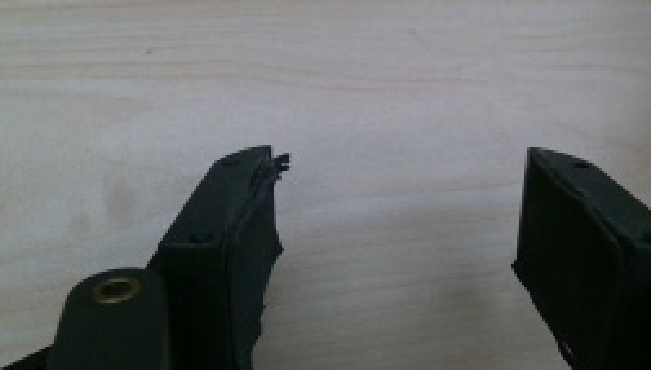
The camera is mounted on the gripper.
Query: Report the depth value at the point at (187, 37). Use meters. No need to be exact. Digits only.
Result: 0.14
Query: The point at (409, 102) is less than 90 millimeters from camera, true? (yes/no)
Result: no
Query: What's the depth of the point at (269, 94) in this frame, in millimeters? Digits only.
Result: 134
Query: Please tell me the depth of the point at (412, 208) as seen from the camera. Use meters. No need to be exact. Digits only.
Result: 0.12
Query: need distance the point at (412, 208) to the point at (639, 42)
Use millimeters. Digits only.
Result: 82
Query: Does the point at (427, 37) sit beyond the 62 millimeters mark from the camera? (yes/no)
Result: yes
